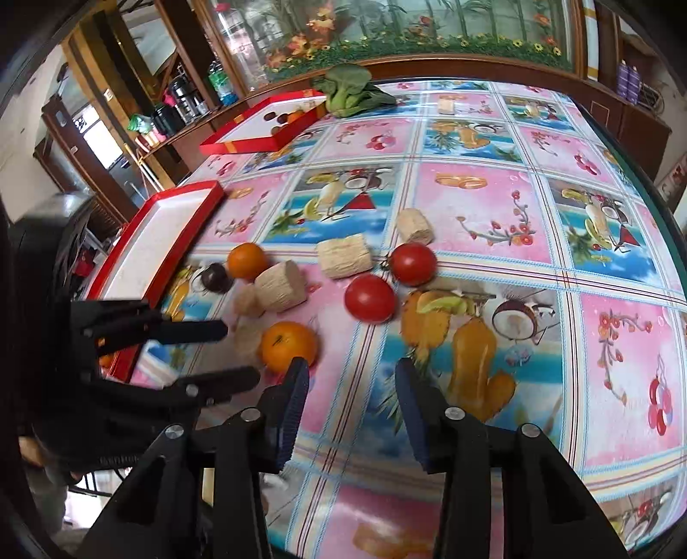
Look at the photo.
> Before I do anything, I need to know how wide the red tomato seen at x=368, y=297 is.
Around 0.033 m
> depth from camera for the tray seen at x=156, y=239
Around 0.328 m
